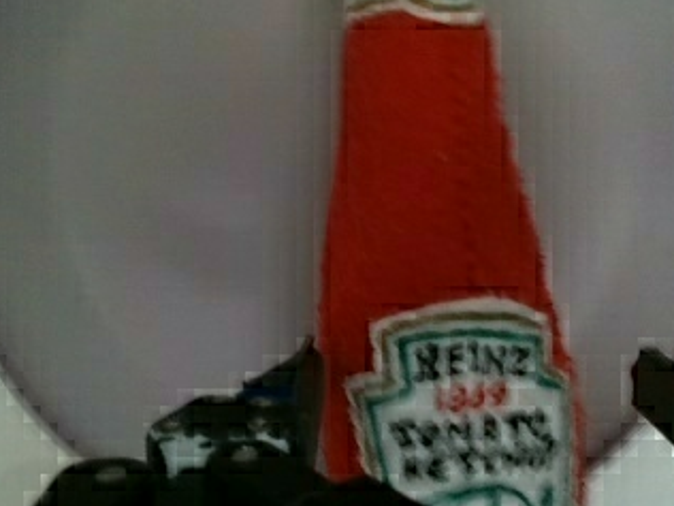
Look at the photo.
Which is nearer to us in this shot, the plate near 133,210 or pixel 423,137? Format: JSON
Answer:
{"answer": "pixel 423,137"}
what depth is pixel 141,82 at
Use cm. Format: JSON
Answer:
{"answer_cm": 20.4}
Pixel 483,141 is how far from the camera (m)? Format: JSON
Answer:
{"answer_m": 0.171}
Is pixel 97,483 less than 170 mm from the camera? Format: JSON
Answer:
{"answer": true}
